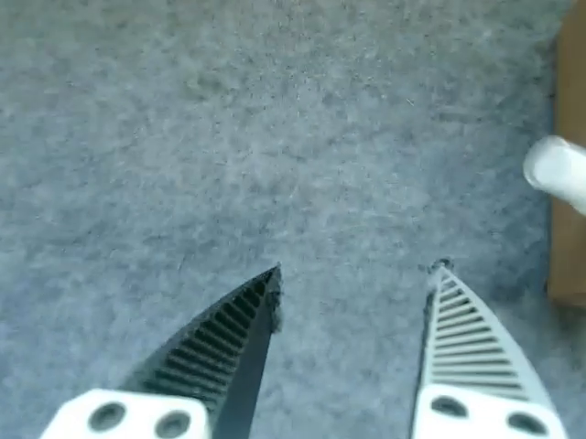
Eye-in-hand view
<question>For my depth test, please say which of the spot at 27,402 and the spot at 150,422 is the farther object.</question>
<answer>the spot at 27,402</answer>
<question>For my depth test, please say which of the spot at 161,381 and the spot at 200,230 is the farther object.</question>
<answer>the spot at 200,230</answer>
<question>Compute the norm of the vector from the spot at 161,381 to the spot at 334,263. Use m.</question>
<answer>0.129 meters</answer>
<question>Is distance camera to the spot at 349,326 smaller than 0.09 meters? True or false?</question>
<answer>false</answer>
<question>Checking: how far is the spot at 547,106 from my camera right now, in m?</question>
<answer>0.219 meters</answer>
